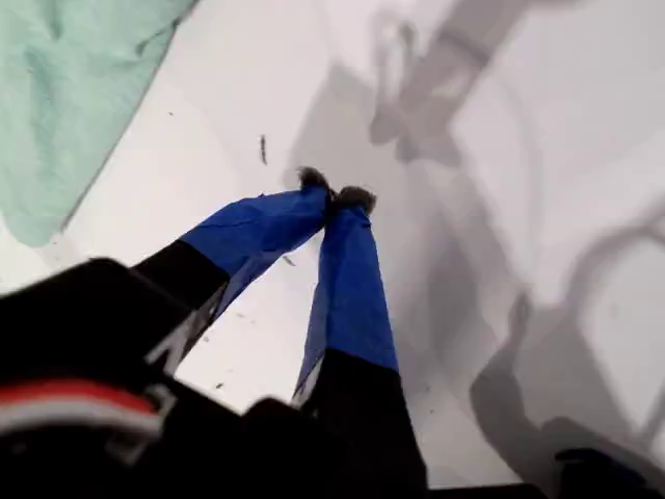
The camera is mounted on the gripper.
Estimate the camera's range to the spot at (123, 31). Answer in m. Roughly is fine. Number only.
0.21
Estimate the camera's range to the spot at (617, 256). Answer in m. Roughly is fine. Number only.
0.15
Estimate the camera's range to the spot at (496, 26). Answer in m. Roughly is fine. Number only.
0.15
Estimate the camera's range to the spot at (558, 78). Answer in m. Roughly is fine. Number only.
0.14
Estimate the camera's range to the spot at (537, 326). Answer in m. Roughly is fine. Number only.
0.16
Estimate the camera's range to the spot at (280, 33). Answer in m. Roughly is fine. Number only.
0.18
